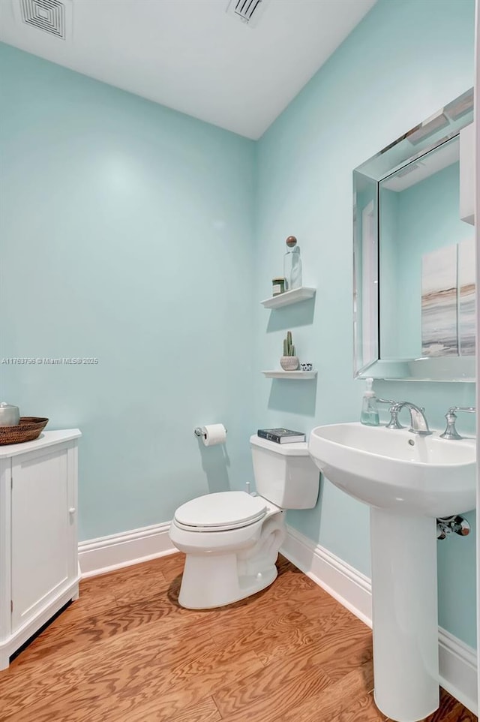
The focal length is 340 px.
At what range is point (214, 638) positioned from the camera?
130cm

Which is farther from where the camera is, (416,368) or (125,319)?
(125,319)

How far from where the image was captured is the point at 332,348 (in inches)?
63.8

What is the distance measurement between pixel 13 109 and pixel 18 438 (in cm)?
155

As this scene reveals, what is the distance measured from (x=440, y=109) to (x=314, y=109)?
826 millimetres

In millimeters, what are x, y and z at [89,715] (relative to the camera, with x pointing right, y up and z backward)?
(-449, -1057, -1007)

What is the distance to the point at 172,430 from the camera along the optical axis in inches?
78.1

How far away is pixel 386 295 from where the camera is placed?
1.38 metres

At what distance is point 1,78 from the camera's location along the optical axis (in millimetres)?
1597

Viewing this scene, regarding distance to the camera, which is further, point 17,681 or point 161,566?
point 161,566

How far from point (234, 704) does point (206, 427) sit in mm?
1184

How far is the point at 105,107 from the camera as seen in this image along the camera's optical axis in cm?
182

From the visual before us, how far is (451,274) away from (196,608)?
65.8 inches

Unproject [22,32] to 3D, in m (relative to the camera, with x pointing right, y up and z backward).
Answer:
(-1.00, 1.51, -1.55)

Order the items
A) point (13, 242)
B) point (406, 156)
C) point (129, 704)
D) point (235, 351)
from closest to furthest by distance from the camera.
point (129, 704) < point (406, 156) < point (13, 242) < point (235, 351)

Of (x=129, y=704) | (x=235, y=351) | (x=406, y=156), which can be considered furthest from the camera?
(x=235, y=351)

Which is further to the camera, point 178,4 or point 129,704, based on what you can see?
point 178,4

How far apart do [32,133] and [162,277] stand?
35.4 inches

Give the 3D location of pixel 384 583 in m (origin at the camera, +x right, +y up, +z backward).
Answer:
(0.44, -0.67, -1.02)

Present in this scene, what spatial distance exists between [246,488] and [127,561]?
0.78 m

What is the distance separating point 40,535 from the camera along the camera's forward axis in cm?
135

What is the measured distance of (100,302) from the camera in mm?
1800

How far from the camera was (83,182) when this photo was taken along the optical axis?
176 centimetres
